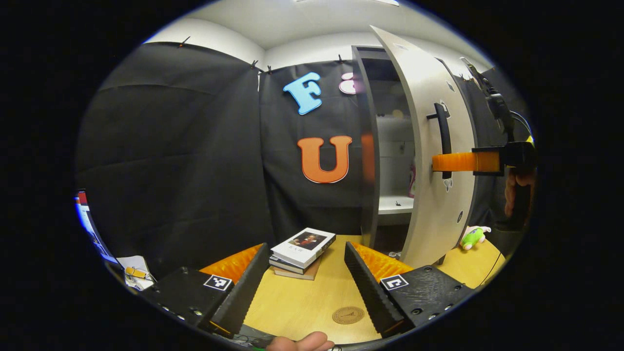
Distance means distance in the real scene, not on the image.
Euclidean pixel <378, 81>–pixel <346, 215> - 914 millimeters
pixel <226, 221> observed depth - 694 millimeters
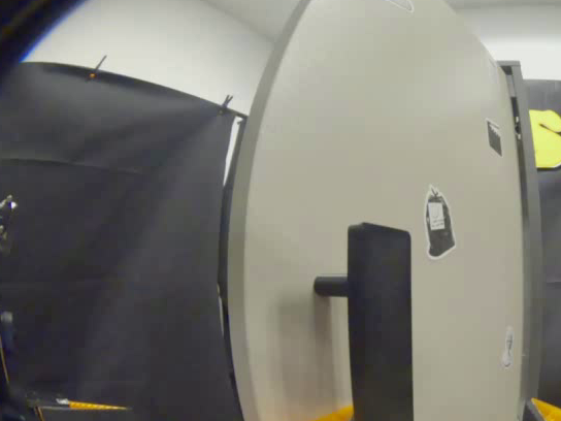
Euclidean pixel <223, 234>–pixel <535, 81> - 1333 millimeters
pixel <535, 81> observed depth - 896 millimeters
